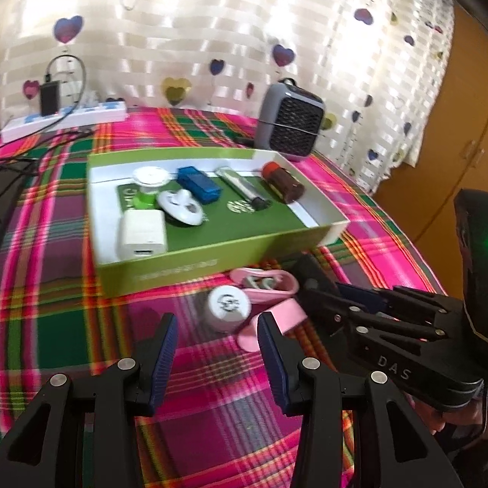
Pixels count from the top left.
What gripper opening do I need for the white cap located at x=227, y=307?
approx. 3.0 cm
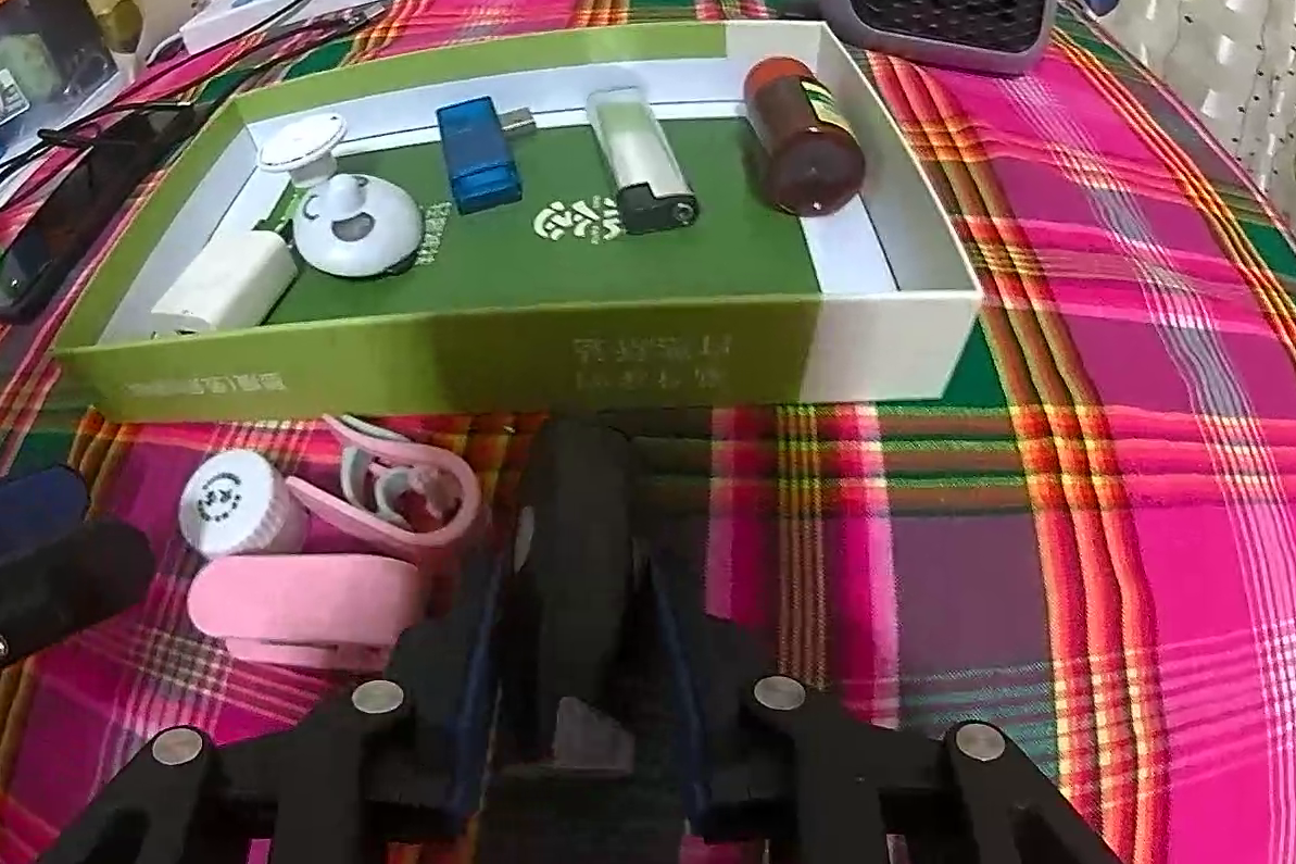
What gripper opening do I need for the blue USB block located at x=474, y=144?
approx. 2.1 cm
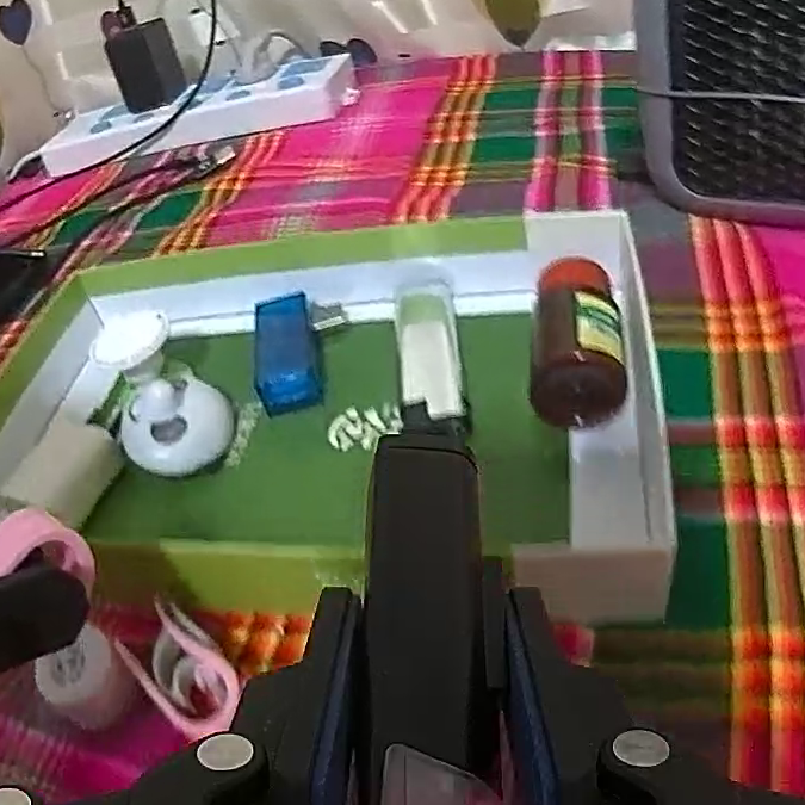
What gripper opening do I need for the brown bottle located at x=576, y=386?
approx. 2.8 cm
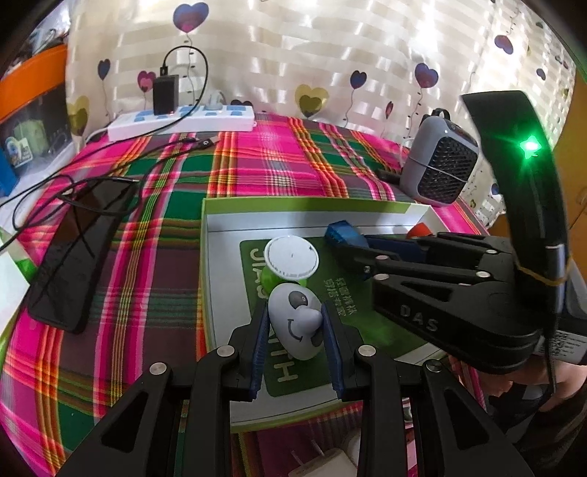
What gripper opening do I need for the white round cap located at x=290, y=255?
approx. 3.4 cm
